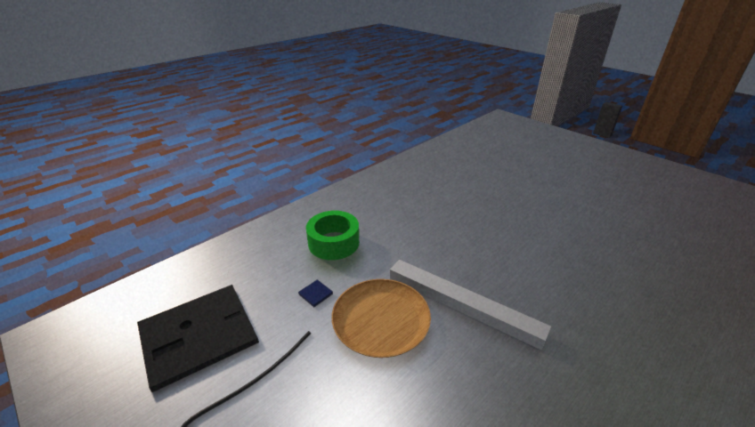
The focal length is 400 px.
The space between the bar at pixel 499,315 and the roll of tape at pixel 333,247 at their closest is 104 mm.
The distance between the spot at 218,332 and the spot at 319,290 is 183 mm.
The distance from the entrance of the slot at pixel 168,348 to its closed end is 7 mm.
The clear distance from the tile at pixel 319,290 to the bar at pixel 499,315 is 114 mm.
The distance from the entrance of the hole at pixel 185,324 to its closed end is 10 mm.
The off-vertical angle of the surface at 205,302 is 90 deg.
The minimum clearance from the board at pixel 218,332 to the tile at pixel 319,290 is 97 mm.
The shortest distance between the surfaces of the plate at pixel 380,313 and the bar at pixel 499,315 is 11 mm.
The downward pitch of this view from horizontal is 35 deg.
